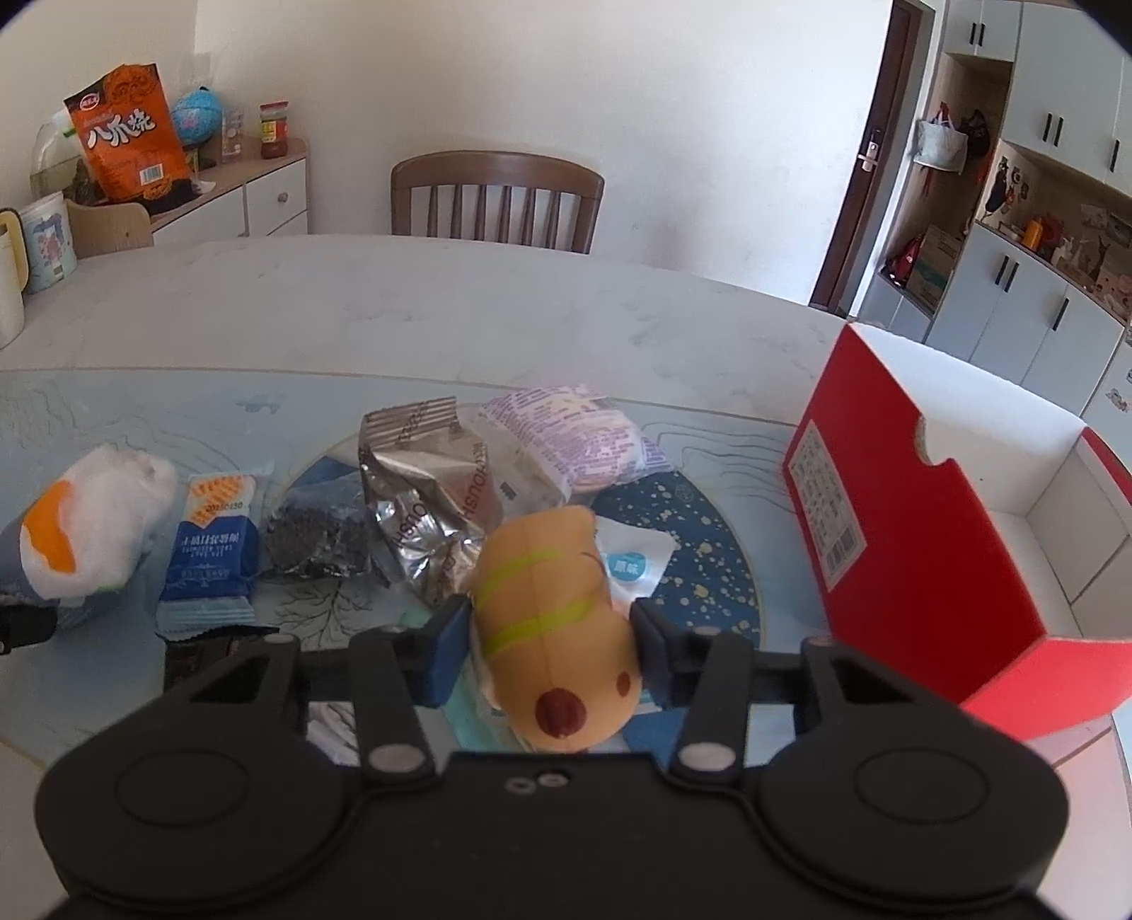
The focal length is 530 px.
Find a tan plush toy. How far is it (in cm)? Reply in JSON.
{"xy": [559, 653], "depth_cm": 11.2}
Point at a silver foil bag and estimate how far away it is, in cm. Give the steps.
Pixel: (426, 474)
Opposite edges: (373, 516), (493, 487)
Apparent span = sqrt((493 - 373)**2 + (516 - 487)**2) = 123 px
True span ~ 5.1 cm
Depth = focal length * true span / apparent span = 530 * 5.1 / 123 = 22.0 cm
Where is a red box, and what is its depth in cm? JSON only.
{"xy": [964, 515], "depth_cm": 15.1}
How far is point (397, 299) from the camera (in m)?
0.426
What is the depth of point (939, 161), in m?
1.836
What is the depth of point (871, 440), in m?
0.223
